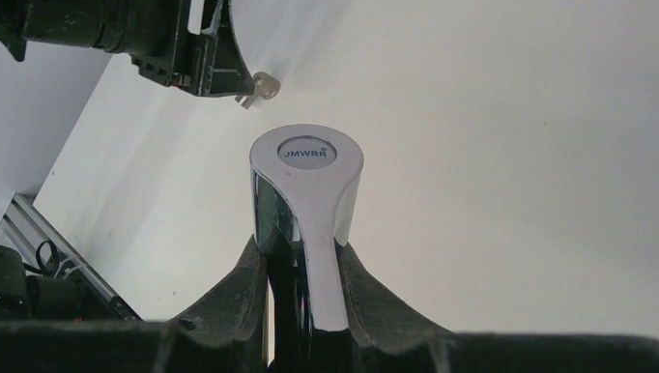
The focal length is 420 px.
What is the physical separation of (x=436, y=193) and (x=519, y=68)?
0.407 feet

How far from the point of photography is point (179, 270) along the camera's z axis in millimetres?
461

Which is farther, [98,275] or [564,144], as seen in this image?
[98,275]

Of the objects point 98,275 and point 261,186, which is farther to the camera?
point 98,275

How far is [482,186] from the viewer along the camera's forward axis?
1.103ft

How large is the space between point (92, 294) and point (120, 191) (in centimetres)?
14.1

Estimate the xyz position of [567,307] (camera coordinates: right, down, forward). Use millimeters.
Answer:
(160, 82, 284)

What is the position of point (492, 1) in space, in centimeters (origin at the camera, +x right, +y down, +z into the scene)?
(14.6, -16.6, 38.5)

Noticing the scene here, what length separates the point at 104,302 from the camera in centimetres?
49.2

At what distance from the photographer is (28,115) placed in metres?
0.674

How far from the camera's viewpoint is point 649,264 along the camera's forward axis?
272 mm

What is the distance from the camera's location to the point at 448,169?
0.354m

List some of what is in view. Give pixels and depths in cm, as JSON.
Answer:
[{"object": "chrome faucet lever", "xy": [306, 192], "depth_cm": 9.9}]

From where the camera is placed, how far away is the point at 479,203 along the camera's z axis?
33.3 centimetres

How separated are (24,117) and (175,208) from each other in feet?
1.293

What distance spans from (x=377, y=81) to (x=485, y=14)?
4.37 inches

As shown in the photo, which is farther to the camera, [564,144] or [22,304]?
[22,304]

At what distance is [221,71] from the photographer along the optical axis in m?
0.380
